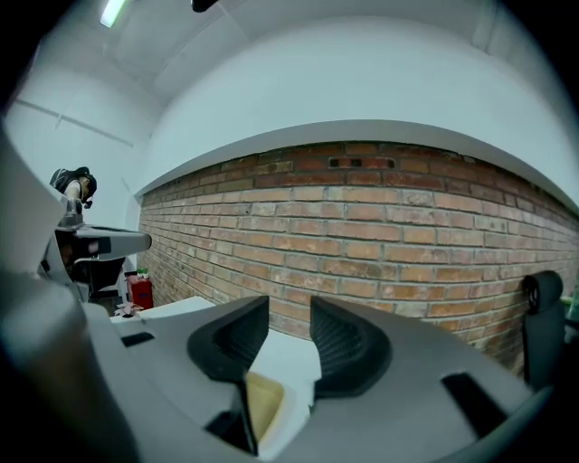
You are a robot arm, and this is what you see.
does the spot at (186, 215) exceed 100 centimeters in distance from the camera No.
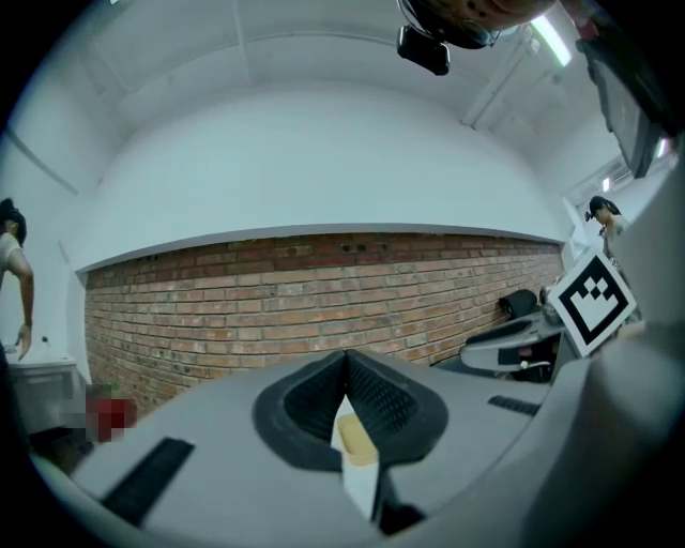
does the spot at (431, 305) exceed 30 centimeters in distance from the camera Yes.
